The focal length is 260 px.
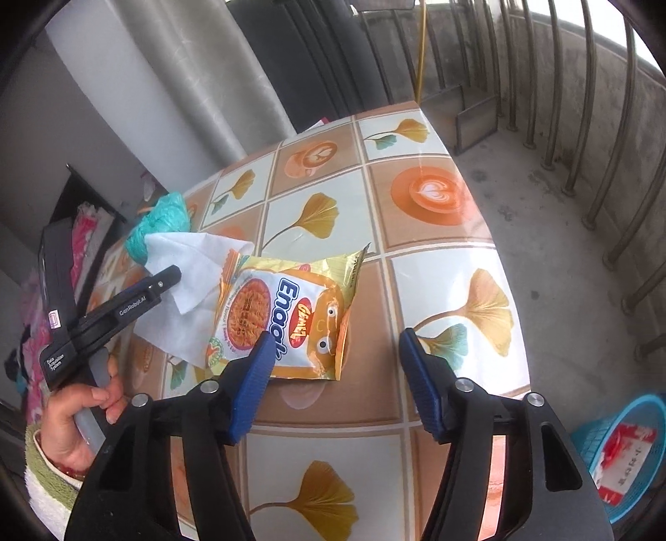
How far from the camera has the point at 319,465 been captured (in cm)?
10.9

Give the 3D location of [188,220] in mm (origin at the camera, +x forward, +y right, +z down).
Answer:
(259, -177, -61)

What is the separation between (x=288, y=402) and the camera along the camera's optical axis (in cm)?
13.4

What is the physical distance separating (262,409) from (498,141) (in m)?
1.160

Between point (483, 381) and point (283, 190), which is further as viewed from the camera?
point (283, 190)

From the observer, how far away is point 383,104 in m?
0.654

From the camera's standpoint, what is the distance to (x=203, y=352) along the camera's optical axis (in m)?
0.176

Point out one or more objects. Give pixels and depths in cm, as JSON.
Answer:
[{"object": "snack packet", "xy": [287, 316], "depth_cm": 14.1}]

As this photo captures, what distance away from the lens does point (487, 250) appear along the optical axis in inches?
5.93

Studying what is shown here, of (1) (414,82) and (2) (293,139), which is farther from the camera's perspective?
(1) (414,82)

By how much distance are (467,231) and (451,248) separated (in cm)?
2.2

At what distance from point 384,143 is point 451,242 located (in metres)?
0.132

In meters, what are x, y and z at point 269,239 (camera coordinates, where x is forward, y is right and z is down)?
(0.211, -0.058, -0.029)

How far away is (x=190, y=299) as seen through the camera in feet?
0.677

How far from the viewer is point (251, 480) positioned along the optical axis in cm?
11.3

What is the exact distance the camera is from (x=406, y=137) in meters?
0.223

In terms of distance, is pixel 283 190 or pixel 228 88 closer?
pixel 283 190

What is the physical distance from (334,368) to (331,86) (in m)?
0.740
